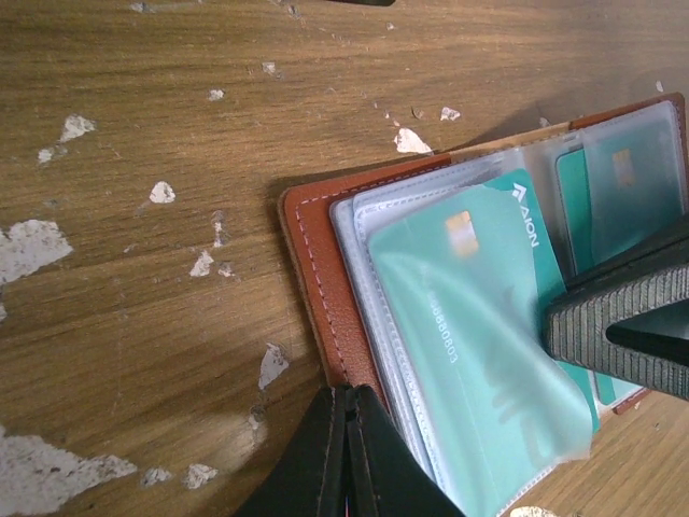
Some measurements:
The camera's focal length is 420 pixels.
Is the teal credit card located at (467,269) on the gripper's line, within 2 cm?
No.
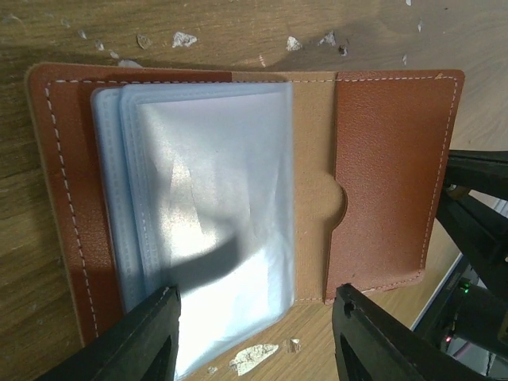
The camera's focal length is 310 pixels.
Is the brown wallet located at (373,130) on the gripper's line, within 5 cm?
No.
